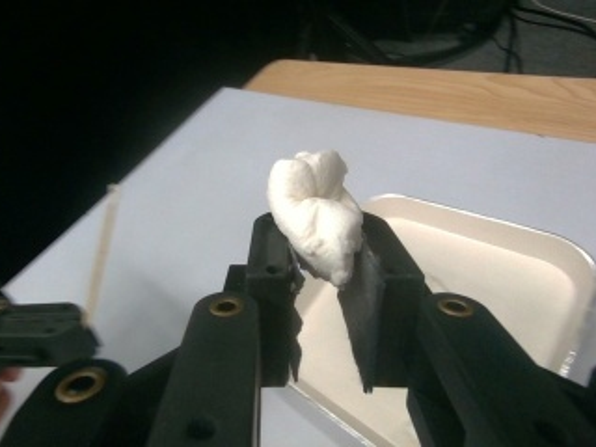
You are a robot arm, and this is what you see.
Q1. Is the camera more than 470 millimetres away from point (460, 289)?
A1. no

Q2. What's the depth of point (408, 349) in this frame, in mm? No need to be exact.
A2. 81 millimetres

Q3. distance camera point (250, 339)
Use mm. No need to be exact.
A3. 63 millimetres

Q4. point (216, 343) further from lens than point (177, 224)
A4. no

